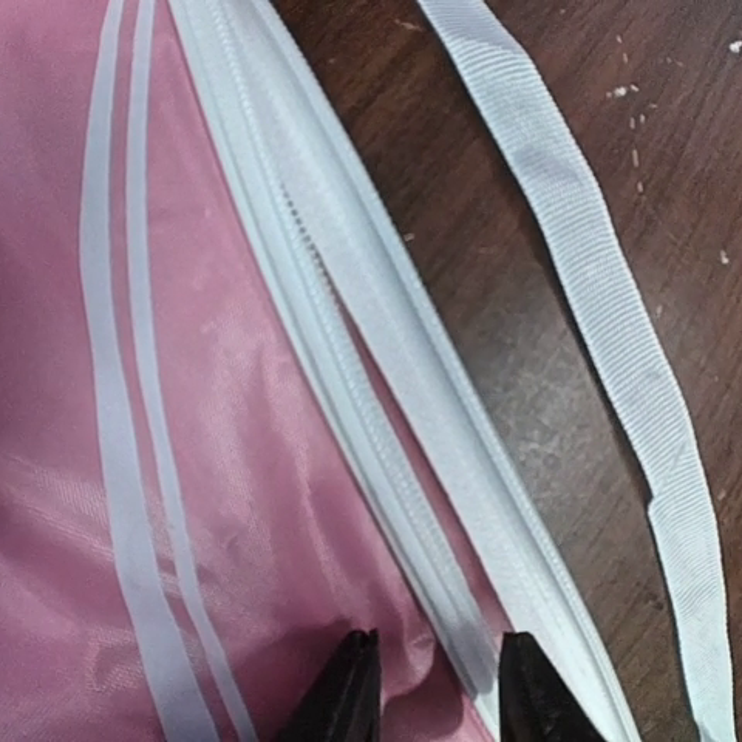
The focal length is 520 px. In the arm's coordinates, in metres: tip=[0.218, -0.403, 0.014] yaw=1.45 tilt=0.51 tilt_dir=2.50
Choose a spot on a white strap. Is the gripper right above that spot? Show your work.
White strap: at (504, 84)
Where the gripper would land: (433, 647)
Error right in the picture ≈ 0.015 m
Error up in the picture ≈ 0.120 m
Picture right, in the arm's axes = (cos(yaw), sin(yaw)) = (cos(1.45), sin(1.45)) = (0.121, 0.993)
Picture up, in the arm's axes = (-sin(yaw), cos(yaw)) = (-0.993, 0.121)
Move = error right × picture right + error up × picture up = 0.015 × (0.121, 0.993) + 0.120 × (-0.993, 0.121) = (-0.117, 0.029) m
Goal = tip + move = (0.218, -0.403) + (-0.117, 0.029) = (0.101, -0.374) m
Length of the move = √((-0.117)² + 0.029²) = 0.121 m
Lined up (within 0.02 m)? 0.121 ≥ 0.02, so no
